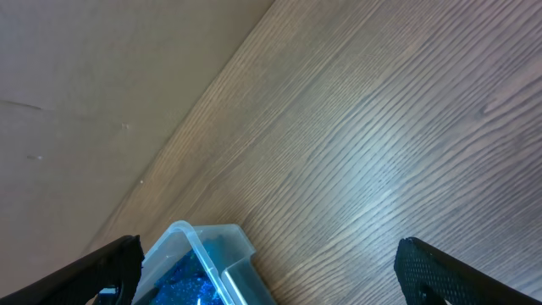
**Question:** Distance from the jaw tips to the container at <224, 259> along the approach axis? Tell me briefly.
**Answer:** Looks like 23.7 cm.

**Question:** Determine the left-right offset of the container at <224, 259> from the fingertips. Tell me briefly.
**Answer:** Around 6.8 cm to the left.

**Question:** by how far is the container at <224, 259> above or below the gripper axis in the wrist cam image
Tell me briefly.
**Answer:** Jog 25.0 cm down.

